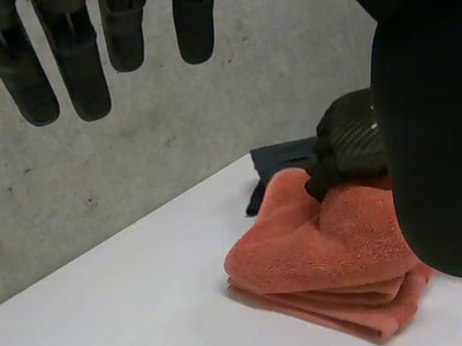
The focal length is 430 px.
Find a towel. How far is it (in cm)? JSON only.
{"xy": [332, 263], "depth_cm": 36.2}
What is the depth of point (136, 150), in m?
0.806
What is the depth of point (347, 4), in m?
1.241
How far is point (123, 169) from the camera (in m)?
0.791
